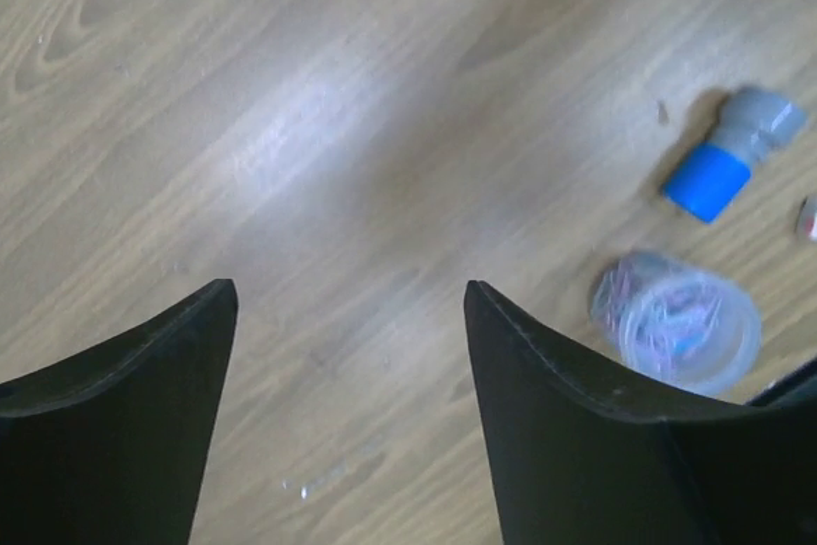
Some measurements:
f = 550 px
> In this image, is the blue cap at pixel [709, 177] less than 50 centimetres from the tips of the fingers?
yes
